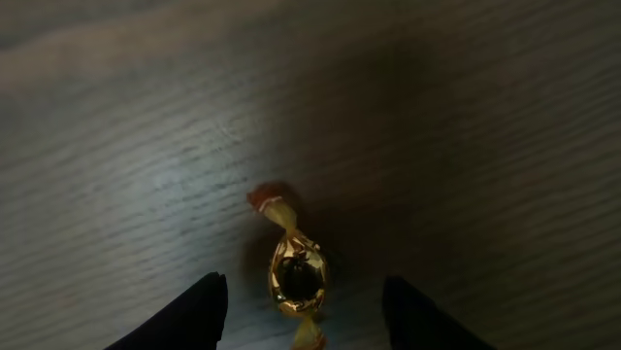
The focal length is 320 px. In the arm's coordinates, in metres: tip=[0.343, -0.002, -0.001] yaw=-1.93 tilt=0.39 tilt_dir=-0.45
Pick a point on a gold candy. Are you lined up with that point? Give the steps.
Gold candy: at (298, 274)
Where the gripper would land: (309, 272)
Error right in the picture ≈ -0.003 m
Error up in the picture ≈ -0.001 m
Picture right, in the arm's axes = (cos(yaw), sin(yaw)) = (cos(-1.93), sin(-1.93)) = (-0.352, -0.936)
Picture up, in the arm's axes = (-sin(yaw), cos(yaw)) = (0.936, -0.352)
Move = error right × picture right + error up × picture up = -0.003 × (-0.352, -0.936) + (-0.001) × (0.936, -0.352) = (0.000, 0.003) m
Target = tip + move = (0.343, -0.002) + (0.000, 0.003) = (0.343, 0.001) m
Length of the move = √(0.000² + 0.003²) = 0.003 m
Lined up (within 0.02 m)? 0.003 < 0.02, so yes
